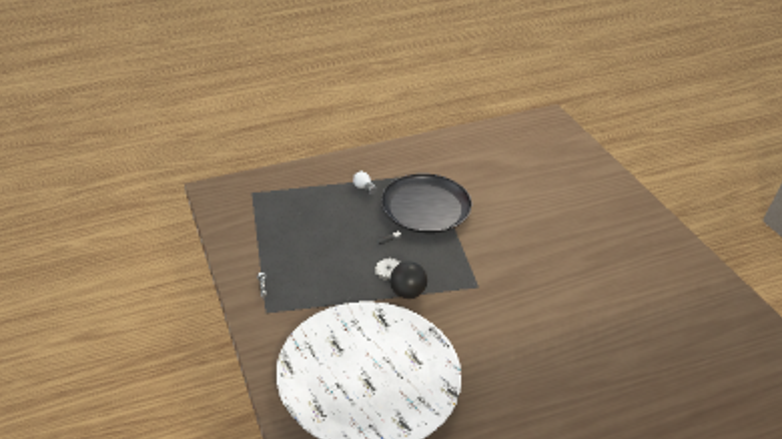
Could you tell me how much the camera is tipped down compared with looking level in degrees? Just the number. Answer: 41
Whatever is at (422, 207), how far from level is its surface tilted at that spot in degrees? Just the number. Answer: 0
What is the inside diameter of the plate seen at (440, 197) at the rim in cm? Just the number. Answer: 15
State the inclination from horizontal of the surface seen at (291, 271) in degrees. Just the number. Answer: 0
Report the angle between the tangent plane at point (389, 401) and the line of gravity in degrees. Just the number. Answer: 90
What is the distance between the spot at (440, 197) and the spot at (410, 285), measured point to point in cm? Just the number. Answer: 26
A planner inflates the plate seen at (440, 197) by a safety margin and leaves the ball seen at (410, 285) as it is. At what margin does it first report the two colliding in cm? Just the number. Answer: 10
